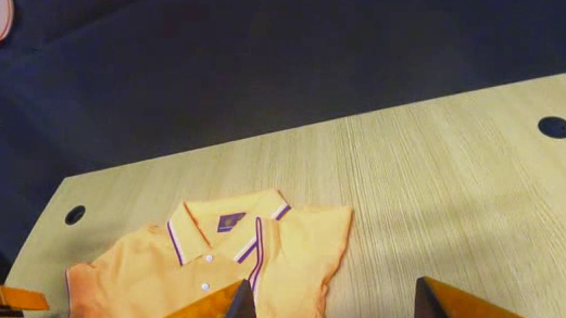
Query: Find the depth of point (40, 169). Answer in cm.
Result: 67cm
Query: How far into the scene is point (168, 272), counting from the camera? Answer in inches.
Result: 15in
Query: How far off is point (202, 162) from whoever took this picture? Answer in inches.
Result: 22in
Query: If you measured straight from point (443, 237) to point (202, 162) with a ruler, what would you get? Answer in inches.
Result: 15in
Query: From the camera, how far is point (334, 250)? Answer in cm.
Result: 34cm
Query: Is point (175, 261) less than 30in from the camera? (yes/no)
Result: Yes
